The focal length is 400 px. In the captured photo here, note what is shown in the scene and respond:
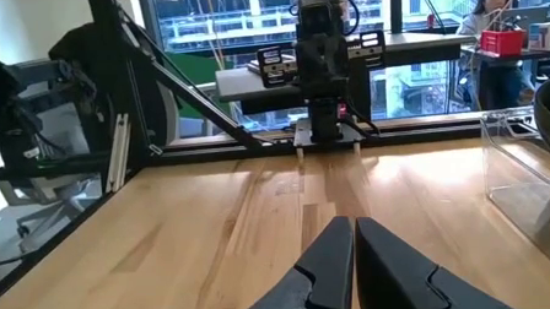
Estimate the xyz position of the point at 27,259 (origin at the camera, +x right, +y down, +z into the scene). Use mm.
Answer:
(-297, 128, 511)

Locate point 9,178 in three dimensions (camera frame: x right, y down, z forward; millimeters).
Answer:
(-529, 49, 855)

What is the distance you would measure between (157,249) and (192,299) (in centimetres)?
12.3

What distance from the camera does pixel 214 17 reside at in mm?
3734

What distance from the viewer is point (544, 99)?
0.29 meters

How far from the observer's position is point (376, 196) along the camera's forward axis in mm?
552

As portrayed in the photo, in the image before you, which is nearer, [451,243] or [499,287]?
[499,287]

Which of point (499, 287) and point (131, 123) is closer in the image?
point (499, 287)

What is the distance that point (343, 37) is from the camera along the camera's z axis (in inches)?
22.26

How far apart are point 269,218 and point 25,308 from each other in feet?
0.91

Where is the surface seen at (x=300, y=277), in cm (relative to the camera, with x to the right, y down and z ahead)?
(0.5, 2.2, 6.9)

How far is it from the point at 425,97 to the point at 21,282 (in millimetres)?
3145

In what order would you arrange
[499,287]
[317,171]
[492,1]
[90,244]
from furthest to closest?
[492,1]
[317,171]
[90,244]
[499,287]

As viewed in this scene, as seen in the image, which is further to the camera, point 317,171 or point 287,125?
point 287,125

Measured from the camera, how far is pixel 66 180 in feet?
2.83

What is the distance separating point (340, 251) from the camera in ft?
0.26

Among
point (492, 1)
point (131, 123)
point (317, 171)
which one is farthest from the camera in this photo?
point (492, 1)

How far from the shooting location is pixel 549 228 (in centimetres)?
35.3

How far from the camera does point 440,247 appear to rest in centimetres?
41.2

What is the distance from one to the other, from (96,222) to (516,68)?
9.789 feet

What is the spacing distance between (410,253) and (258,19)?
150.23 inches

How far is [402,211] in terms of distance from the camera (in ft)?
1.63

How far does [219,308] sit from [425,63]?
1074 mm
